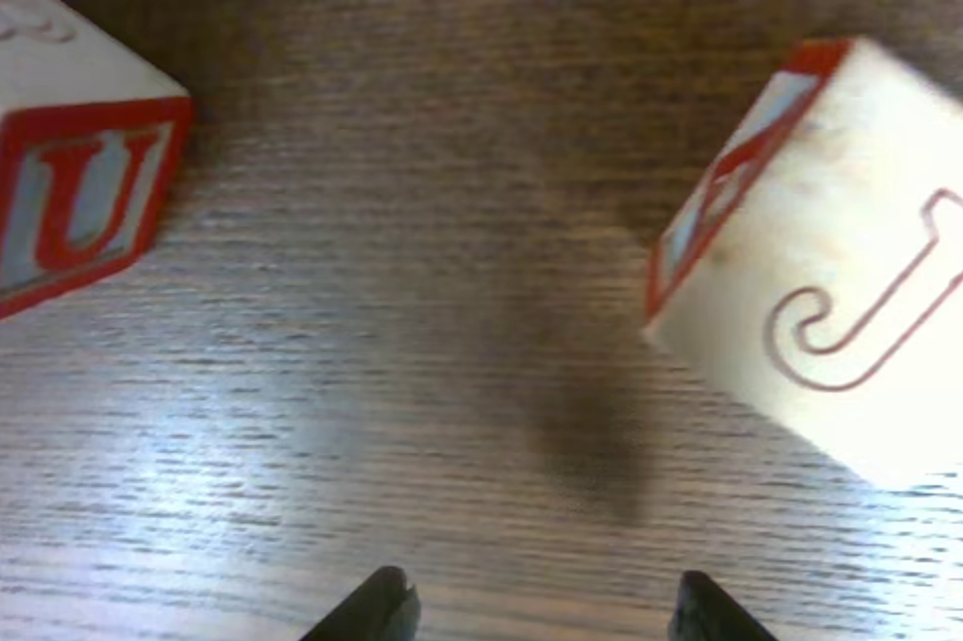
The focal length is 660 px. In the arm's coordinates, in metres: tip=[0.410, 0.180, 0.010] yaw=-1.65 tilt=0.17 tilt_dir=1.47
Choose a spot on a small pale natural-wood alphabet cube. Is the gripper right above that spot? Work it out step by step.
Small pale natural-wood alphabet cube: pixel (889, 265)
Going straight down, the gripper lands at: (555, 526)
Error right in the image ≈ 0.032 m
Error up in the image ≈ 0.056 m
Image right, in the arm's axes = (cos(yaw), sin(yaw)) = (cos(-1.65), sin(-1.65)) = (-0.079, -0.997)
Image up, in the arm's axes = (-sin(yaw), cos(yaw)) = (0.997, -0.079)
Move = error right * image right + error up * image up = 0.032 * (-0.079, -0.997) + 0.056 * (0.997, -0.079) = (0.053, -0.036) m
New position = tip + move = (0.410, 0.180) + (0.053, -0.036) = (0.463, 0.144) m
Length of the move = sqrt(0.053^2 + (-0.036)^2) = 0.064 m
Lined up (within 0.02 m)? 0.064 >= 0.02, so no
